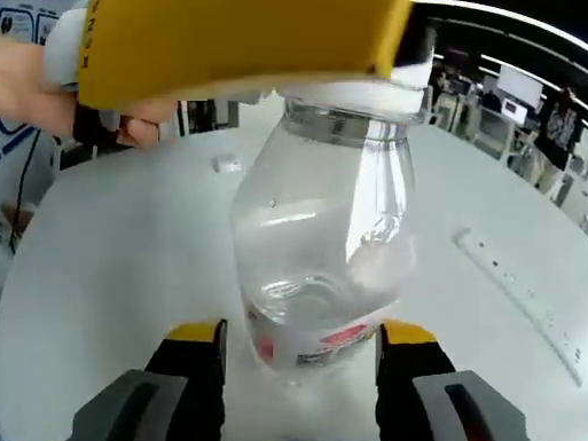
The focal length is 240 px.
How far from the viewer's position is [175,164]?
0.352 metres

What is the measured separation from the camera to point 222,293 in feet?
0.602

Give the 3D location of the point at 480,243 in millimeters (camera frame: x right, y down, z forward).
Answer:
(250, 32, 253)

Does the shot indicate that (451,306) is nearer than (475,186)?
Yes

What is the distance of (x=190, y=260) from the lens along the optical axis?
20.7 cm

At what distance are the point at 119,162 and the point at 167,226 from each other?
0.830ft

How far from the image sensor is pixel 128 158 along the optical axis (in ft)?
1.209

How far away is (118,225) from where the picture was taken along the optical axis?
230mm

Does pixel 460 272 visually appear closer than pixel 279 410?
No

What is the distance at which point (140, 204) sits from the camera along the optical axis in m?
0.265

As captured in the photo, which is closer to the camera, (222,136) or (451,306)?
(451,306)

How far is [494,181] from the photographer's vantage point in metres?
0.433

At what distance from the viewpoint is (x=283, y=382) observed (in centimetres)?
13.2

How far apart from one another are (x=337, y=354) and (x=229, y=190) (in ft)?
0.860

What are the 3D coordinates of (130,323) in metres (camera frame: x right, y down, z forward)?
(-0.129, 0.082, 0.146)

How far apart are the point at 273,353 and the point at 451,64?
12.496ft

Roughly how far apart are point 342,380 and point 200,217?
8.38 inches

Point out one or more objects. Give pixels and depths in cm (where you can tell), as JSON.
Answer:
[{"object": "power strip", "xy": [522, 302]}, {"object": "clear bottle", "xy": [321, 268]}, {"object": "white table", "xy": [109, 280], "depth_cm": 17.3}]
